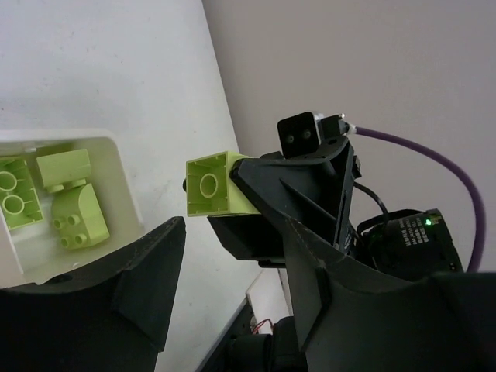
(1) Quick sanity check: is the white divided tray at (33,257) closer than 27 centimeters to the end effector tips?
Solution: yes
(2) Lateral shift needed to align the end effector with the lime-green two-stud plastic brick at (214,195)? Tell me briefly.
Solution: 1.3 centimeters to the left, roughly.
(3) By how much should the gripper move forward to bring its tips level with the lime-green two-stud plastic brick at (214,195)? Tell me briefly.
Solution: About 1.9 centimeters along the axis.
